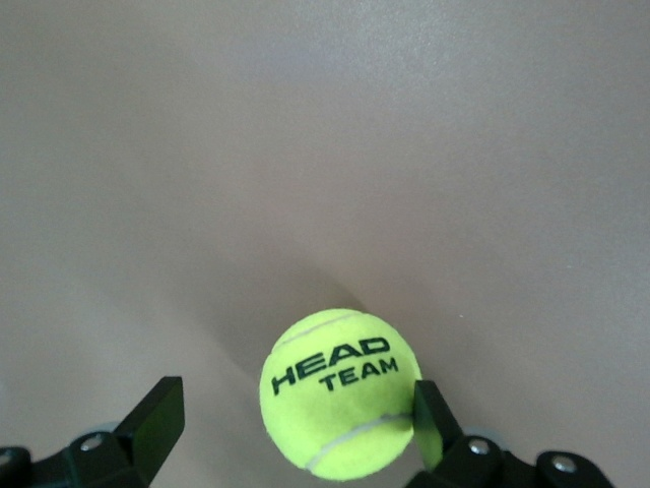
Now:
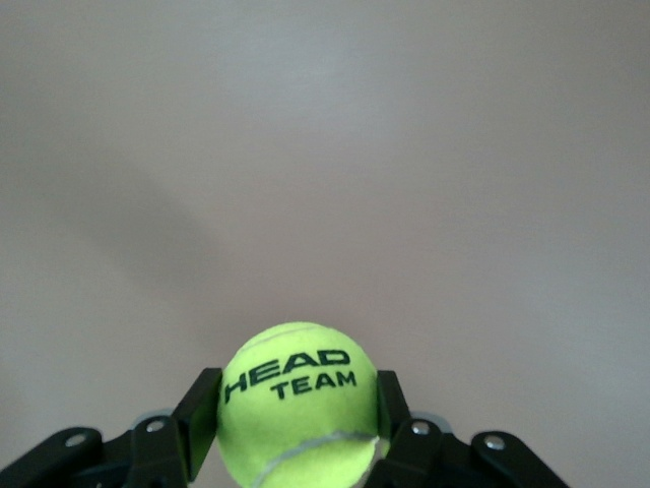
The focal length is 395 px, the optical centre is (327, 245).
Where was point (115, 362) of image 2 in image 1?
[213, 305]
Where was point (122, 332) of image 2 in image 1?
[225, 259]
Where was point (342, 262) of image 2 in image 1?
[611, 141]
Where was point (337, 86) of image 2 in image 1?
out of view
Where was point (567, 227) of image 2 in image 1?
out of view
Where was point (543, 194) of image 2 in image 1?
out of view
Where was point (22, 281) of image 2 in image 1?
[78, 176]
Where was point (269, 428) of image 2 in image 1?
moved
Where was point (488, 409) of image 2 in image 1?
out of view
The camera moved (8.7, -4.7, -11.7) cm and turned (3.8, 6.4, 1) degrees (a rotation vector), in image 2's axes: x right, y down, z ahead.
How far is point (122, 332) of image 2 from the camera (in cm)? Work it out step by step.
Same point in image 1: (225, 259)
Lens distortion: small
Corrected for the turn = (225, 259) rotated by (-3.8, -6.4, -1) degrees = (176, 289)
Parallax in x = 176 − 122 = 54 px
Pixels from centre = 176 − 327 = -151 px
Depth = (focal length × move right − pixels from centre × move ahead) ÷ parallax = (395 × 8.7 − (-151) × (-11.7)) ÷ 54 = (3436.5 − 1766.7) ÷ 54 = 1669.8 ÷ 54 = 30.9 cm
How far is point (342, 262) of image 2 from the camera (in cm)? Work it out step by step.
Same point in image 1: (611, 141)
Lens distortion: small
Corrected for the turn = (611, 141) rotated by (-3.8, -6.4, -1) degrees = (544, 171)
Parallax in x = 544 − 342 = 202 px
Pixels from centre = 544 − 327 = 217 px
Depth = (focal length × move right − pixels from centre × move ahead) ÷ parallax = (395 × 8.7 − 217 × (-11.7)) ÷ 202 = (3436.5 − (-2538.9)) ÷ 202 = 5975.4 ÷ 202 = 29.6 cm
